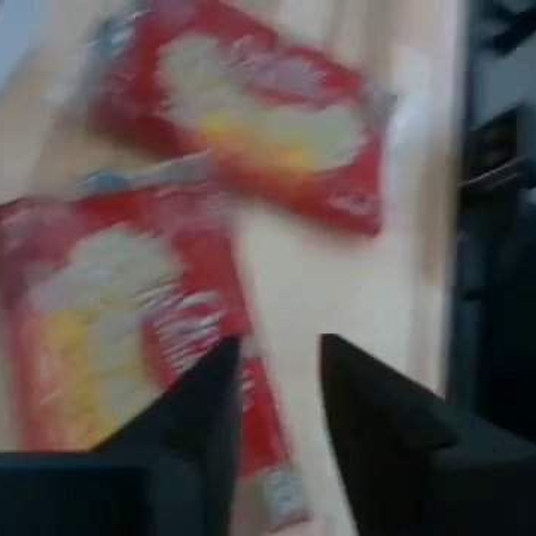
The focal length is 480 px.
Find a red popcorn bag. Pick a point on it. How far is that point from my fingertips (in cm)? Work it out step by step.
Where the fingertips would meet: at (279, 356), depth ≈ 11.0 cm
Red popcorn bag: at (203, 84), depth ≈ 26.7 cm
Ahead = object depth − fingertip depth = 26.7 − 11.0 = 15.7 cm
Right of the fingertips ≈ -2.8 cm
Down from the fingertips ≈ -12.3 cm
Straight-line distance = √(ahead² + right² + down²) = √(15.7² + (-2.8)² + (-12.3)²) = 20.1 cm
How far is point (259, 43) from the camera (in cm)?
28.9
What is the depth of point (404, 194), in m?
0.332
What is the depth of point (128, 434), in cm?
6.3
